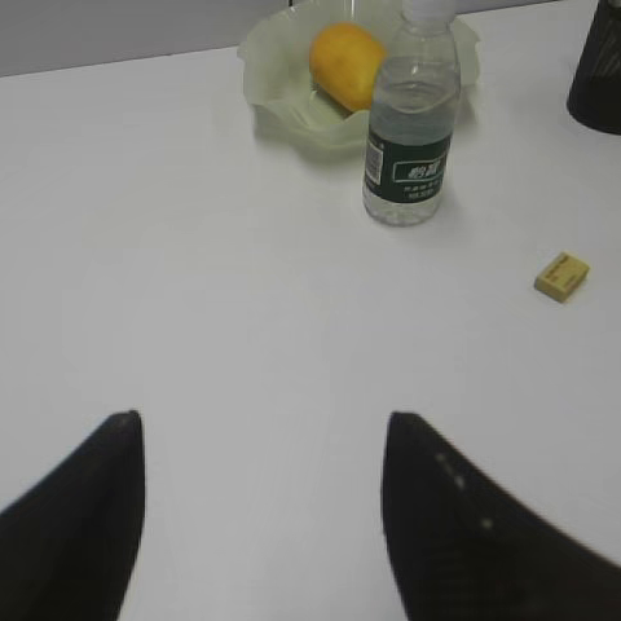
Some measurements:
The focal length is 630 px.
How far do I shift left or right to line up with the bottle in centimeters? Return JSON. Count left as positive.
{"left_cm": -10.4}
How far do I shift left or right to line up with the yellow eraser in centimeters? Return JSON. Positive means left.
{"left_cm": -20.6}
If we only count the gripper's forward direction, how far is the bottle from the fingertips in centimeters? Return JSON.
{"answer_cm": 32.9}
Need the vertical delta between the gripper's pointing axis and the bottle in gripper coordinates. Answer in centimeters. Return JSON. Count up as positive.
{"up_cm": 3.9}
